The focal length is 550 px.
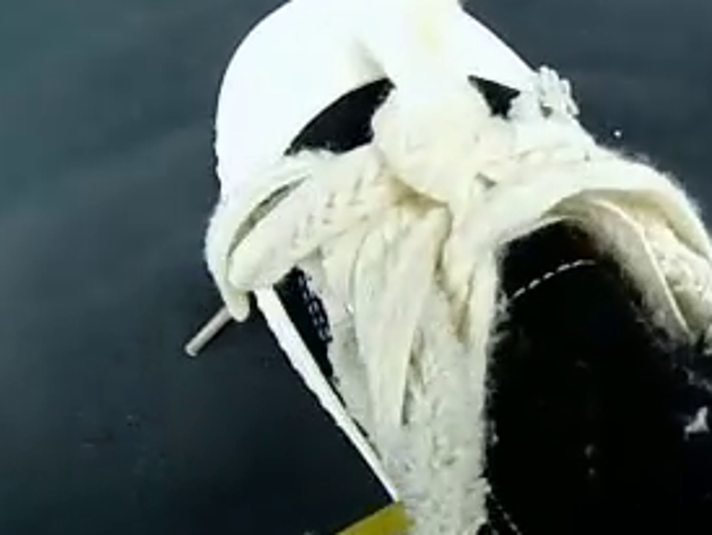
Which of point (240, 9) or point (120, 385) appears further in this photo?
point (240, 9)

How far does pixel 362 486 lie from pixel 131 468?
7.1 centimetres

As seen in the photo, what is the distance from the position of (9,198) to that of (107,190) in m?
0.04

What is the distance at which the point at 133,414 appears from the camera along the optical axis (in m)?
0.15

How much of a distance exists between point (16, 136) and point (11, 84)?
2.6 centimetres

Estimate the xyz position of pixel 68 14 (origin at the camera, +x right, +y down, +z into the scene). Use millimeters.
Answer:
(-120, -100, 183)

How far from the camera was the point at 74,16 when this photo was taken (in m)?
0.18

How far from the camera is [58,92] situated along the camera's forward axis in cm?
17.6

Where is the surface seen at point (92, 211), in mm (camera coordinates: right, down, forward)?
(-88, -19, 166)

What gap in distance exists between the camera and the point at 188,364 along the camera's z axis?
0.512 feet

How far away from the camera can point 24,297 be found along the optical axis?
6.37 inches

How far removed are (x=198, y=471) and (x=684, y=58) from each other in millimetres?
223

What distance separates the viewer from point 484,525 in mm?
62

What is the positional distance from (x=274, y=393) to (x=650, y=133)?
0.492ft

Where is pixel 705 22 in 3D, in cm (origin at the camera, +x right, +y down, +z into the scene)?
(13.8, -10.5, 17.7)

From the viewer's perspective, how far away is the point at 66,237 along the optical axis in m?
0.17

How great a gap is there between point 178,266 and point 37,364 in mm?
60

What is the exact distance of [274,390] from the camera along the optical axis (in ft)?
0.50

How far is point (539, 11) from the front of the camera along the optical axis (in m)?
0.18

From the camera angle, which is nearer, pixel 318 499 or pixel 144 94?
pixel 318 499

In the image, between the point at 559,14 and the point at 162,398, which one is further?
the point at 559,14
